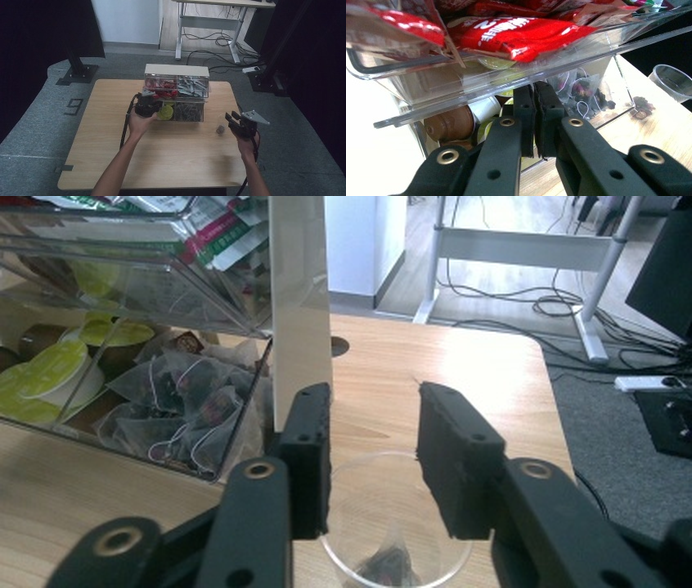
(1) How far into the scene is pixel (416, 278), counting from the camera? Tell me briefly.
Solution: Close to 217.0cm.
(2) What's the distance from my viewpoint to the cup near (397, 522)? Answer in a sentence.
Solution: The depth is 25.1cm.
(3) Is pixel (532, 317) in excess of 85cm from the lens?
Solution: yes
(4) Quick sanity check: pixel (134, 224) more than 8cm out from the camera?
Solution: yes
(5) How far back from the lens is pixel (297, 315)? Tell me briefly.
Solution: Somewhere near 23.8cm.
(6) I'd like the distance from the camera to pixel (446, 453). Tell me briefly.
Solution: Roughly 8.5cm from the viewpoint.
